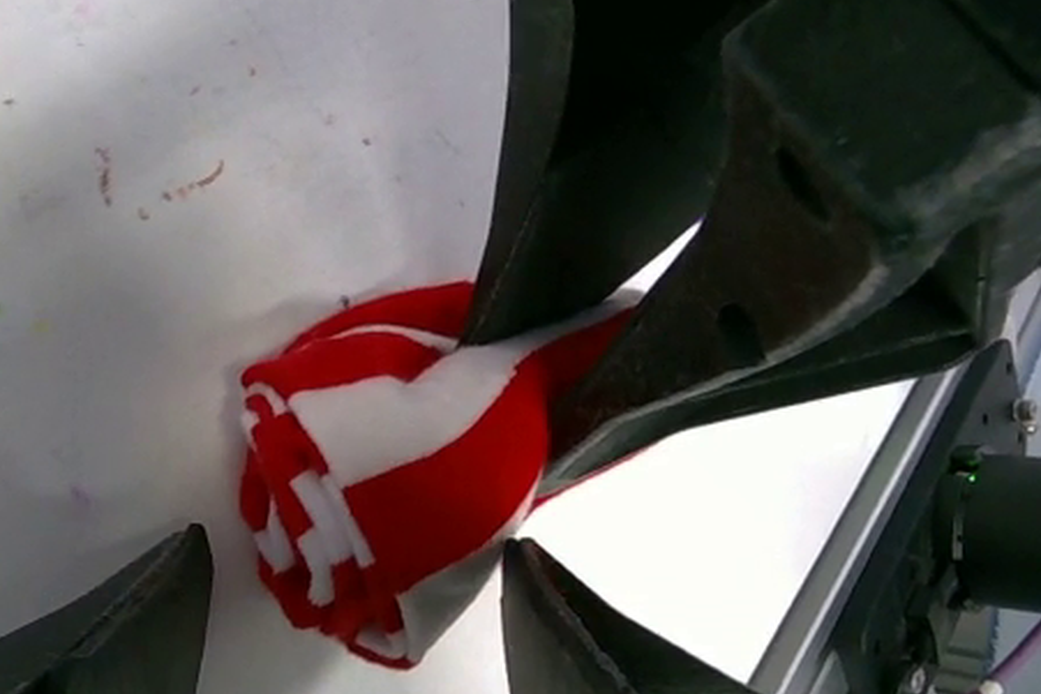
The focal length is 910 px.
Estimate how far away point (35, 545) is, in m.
0.136
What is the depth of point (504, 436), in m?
0.145
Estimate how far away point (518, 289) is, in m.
0.149
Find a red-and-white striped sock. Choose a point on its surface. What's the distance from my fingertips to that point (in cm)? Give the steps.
Where the fingertips would meet: at (350, 556), depth ~ 14.9 cm
Red-and-white striped sock: at (398, 441), depth ~ 13.8 cm
Forward = object depth - fingertip depth = 13.8 - 14.9 = -1.1 cm
Right of the fingertips ~ 0.8 cm
Down from the fingertips ~ -1.9 cm
Straight-line distance = sqrt(forward**2 + right**2 + down**2) = sqrt((-1.1)**2 + 0.8**2 + (-1.9)**2) = 2.3 cm
